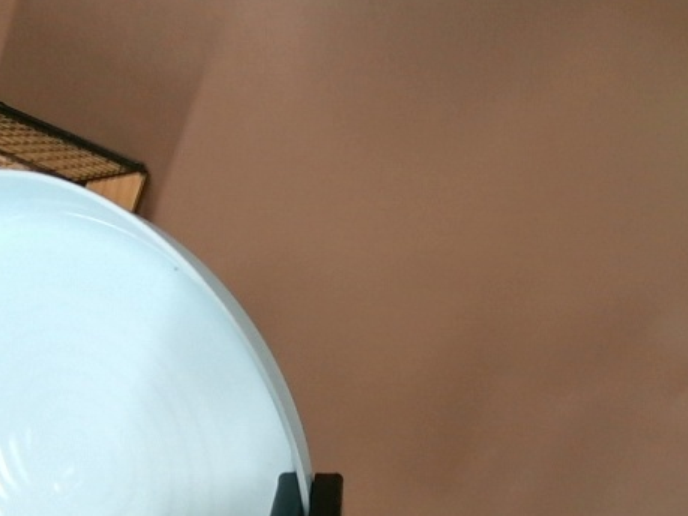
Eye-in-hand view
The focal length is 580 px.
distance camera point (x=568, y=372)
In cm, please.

Approx. 59.4 cm.

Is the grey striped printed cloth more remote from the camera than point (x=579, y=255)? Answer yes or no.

I don't see a grey striped printed cloth.

